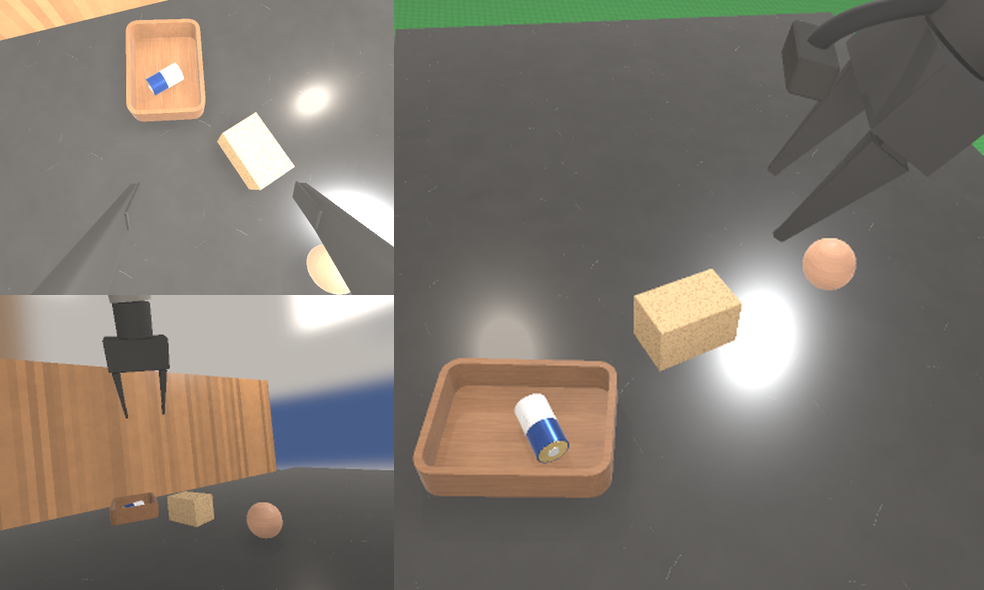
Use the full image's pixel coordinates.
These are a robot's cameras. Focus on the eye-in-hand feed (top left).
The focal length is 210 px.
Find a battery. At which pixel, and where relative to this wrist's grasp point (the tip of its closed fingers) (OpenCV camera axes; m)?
[164, 78], offset (-0.066, -0.141, 0.261)

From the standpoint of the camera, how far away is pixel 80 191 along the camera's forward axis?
0.36 metres

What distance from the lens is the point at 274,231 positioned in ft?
1.19

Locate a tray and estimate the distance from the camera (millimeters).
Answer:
(156, 55), 410 millimeters

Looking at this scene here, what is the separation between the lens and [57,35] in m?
0.41

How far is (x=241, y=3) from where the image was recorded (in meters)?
0.44

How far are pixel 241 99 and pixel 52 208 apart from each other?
0.38 metres

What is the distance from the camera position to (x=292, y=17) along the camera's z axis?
0.44 meters

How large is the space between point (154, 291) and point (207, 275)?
0.09 metres

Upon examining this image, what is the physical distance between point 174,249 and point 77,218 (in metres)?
0.17

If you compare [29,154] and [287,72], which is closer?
[29,154]

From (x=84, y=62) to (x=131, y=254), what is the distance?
36.1 centimetres

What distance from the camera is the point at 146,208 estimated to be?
360mm

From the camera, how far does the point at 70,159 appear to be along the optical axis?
37.0cm

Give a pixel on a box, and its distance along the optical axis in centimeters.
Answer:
(254, 153), 32.0 centimeters

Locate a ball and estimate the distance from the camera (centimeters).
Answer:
(326,271), 29.9 centimeters

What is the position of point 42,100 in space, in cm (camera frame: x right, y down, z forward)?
(-28.2, -8.5, 38.7)

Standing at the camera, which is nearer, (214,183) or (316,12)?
(214,183)

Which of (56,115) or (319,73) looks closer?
(56,115)

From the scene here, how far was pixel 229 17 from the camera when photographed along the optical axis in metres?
0.43

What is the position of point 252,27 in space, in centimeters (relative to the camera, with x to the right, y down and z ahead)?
(11.4, -24.4, 43.2)
